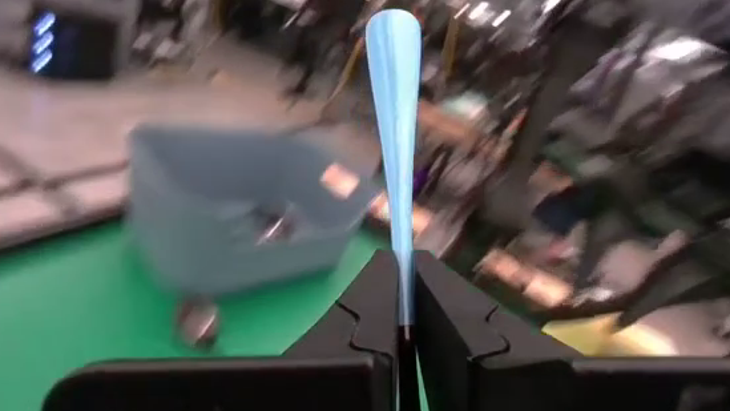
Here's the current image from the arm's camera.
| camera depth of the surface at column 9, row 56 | 103.4 inches |
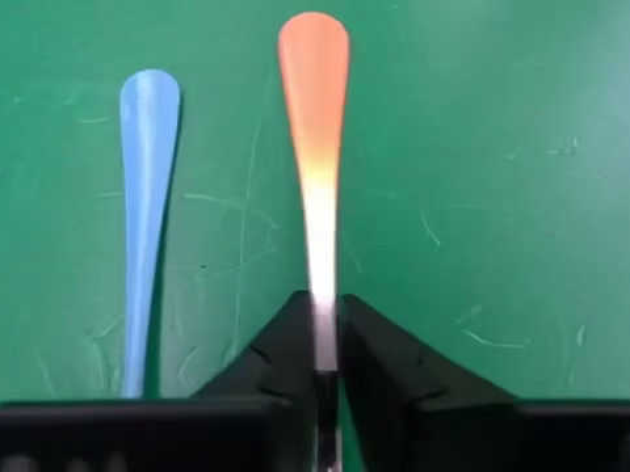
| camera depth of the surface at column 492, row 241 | 4.5 inches |
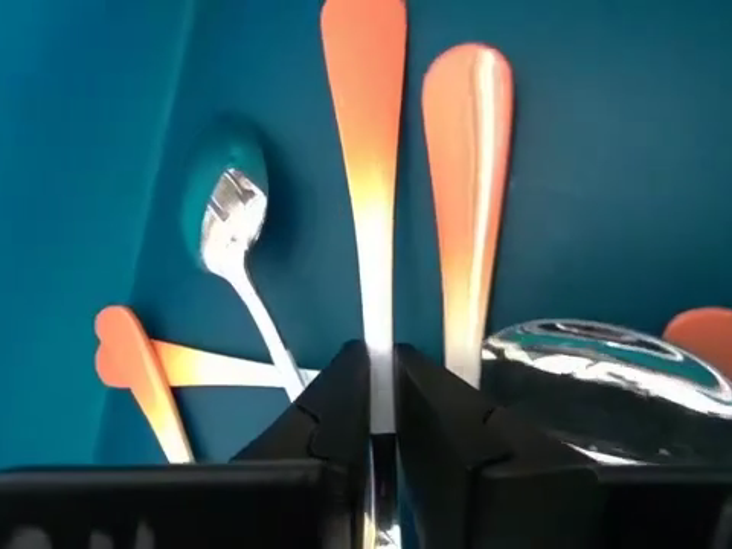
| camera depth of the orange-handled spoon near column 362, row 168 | 4.6 inches |
